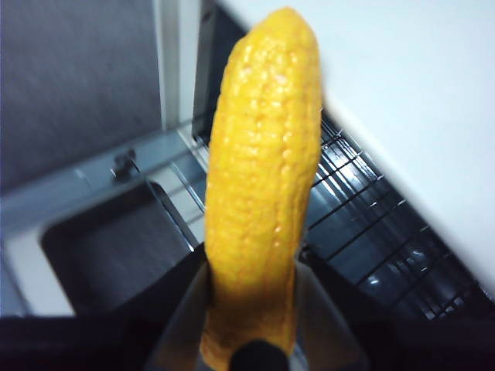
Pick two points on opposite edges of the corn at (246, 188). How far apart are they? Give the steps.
True size ≈ 3.2 cm
Opposite edges: (207, 185), (308, 194)
Size in the image = √((308 - 207)² + (194 - 185)²) = 101 px
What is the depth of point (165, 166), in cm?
31.6
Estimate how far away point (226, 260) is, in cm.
10.8
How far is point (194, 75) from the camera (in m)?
0.219
